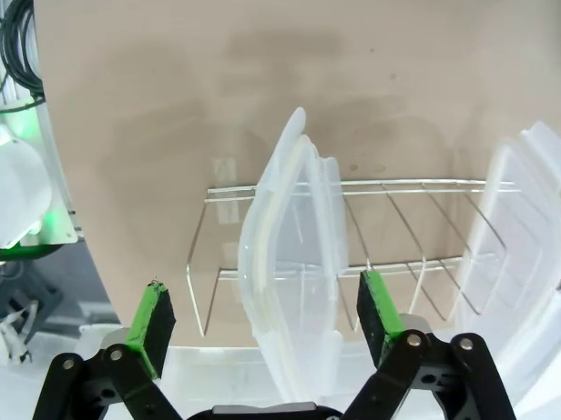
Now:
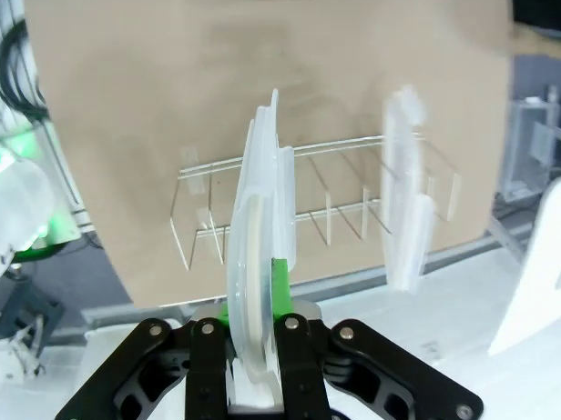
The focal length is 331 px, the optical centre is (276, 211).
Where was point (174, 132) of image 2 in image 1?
[208, 135]
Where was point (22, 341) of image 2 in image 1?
[12, 325]
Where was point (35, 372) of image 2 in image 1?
[21, 358]
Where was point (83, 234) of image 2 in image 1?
[79, 238]
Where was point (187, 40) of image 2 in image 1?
[245, 7]
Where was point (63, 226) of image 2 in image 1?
[59, 226]
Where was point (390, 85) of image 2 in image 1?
[501, 117]
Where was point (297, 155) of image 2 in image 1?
[375, 191]
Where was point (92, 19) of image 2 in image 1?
out of view
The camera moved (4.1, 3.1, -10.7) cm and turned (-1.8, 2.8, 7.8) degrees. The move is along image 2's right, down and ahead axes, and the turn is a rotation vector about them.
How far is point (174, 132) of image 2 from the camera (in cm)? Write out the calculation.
In image 1: (208, 135)
Lens distortion: small
With the camera's turn undone = (208, 135) rotated by (1.8, -2.8, -7.8) degrees = (180, 134)
Disparity in x = 180 - 174 = 6 px, too small to triangulate
Depth ≈ 36.0 cm
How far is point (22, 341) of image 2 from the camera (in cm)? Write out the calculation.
In image 1: (12, 325)
Lens distortion: too large to triangulate
Depth ≈ 124.7 cm
